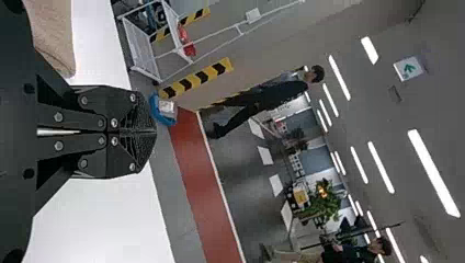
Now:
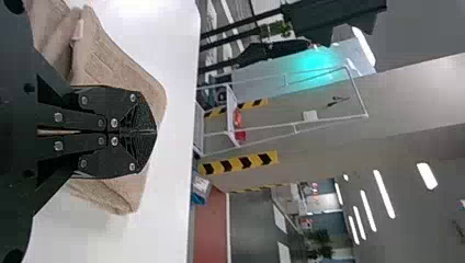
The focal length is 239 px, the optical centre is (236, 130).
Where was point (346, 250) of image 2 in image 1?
[318, 139]
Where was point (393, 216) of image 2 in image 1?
[350, 97]
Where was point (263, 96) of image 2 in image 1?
[204, 5]
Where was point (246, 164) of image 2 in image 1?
[203, 78]
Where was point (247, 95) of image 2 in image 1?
[186, 7]
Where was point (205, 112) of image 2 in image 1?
[150, 36]
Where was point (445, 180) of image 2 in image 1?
[385, 49]
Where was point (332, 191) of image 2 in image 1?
[301, 94]
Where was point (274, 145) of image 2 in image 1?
[225, 53]
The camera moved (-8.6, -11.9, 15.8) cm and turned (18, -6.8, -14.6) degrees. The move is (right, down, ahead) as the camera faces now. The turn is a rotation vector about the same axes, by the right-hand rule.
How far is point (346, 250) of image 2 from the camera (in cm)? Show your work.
In image 1: (318, 139)
Lens distortion: small
Corrected for the turn = (318, 139) rotated by (-18, 6.8, 14.6) degrees = (343, 248)
Shift in x = 343 - 346 = -3 px, too small to triangulate
Depth ≈ 1258.2 cm
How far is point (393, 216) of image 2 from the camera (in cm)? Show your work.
In image 1: (350, 97)
Lens distortion: small
Corrected for the turn = (350, 97) rotated by (-18, 6.8, 14.6) degrees = (386, 209)
Shift in x = 386 - 393 = -7 px, too small to triangulate
Depth ≈ 528.9 cm
